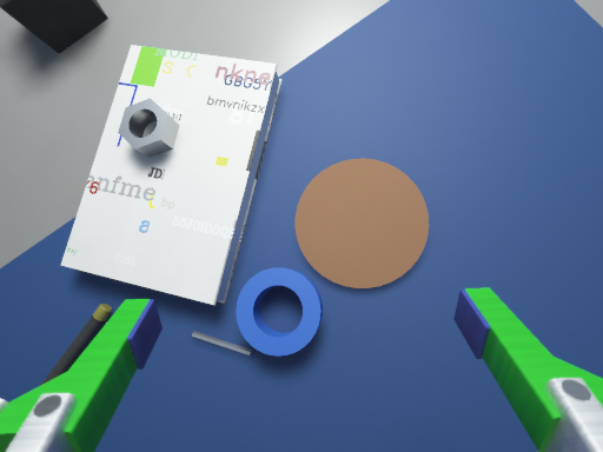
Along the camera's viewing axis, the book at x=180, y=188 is 23.9 centimeters out.
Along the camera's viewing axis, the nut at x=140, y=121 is 24.3 centimeters out.
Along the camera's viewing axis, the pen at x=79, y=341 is 24.2 centimeters out.
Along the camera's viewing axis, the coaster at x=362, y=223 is 23.4 centimeters out.
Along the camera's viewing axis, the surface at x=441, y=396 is 21.4 centimeters out.
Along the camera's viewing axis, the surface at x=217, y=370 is 23.5 centimeters out.
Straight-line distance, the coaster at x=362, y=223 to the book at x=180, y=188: 12.7 centimeters.
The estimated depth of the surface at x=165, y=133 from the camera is 23.2 centimeters.
